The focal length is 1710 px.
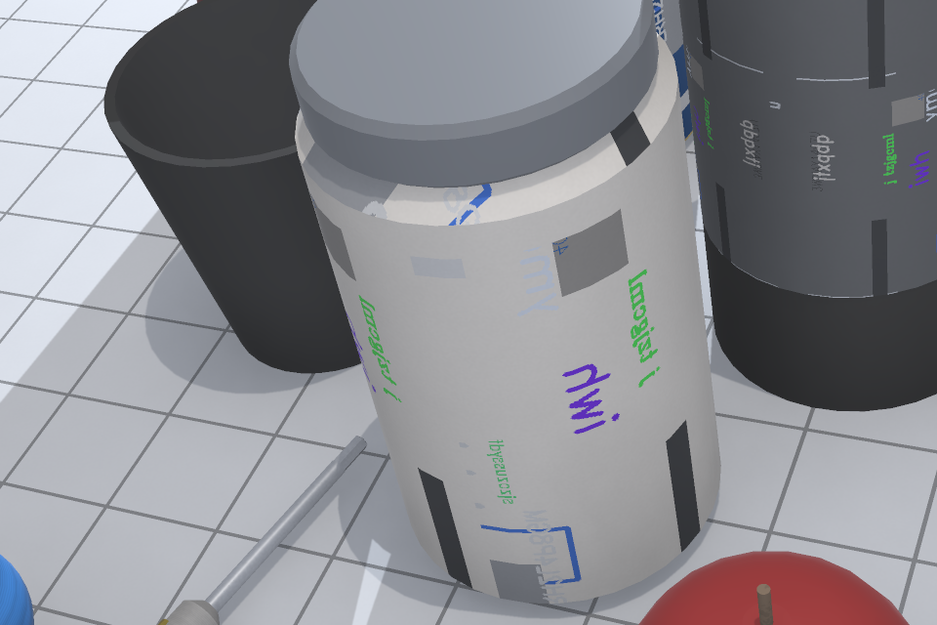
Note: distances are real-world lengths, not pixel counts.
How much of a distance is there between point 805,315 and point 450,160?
0.14 metres

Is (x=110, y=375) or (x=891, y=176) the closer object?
(x=891, y=176)

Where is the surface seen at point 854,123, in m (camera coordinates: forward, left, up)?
(0.375, -0.085, 0.041)

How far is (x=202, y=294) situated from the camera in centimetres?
51.7

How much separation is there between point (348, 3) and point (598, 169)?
0.07 m

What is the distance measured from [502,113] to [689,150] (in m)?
0.22

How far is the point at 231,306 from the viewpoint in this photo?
470 mm

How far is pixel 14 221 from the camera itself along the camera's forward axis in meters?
0.56

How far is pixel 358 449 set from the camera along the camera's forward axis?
0.45 metres

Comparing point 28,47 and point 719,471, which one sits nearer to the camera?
point 719,471

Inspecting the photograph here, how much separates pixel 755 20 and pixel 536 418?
3.83 inches

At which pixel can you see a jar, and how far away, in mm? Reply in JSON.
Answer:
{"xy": [517, 278], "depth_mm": 333}

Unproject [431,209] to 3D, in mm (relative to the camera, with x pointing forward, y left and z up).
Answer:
(325, 7, 20)

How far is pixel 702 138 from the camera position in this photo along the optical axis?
1.348 ft

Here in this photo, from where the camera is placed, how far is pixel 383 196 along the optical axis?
329 mm

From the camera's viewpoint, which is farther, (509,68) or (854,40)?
(854,40)

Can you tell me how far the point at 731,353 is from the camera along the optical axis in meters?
0.45

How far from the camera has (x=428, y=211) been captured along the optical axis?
0.33 m
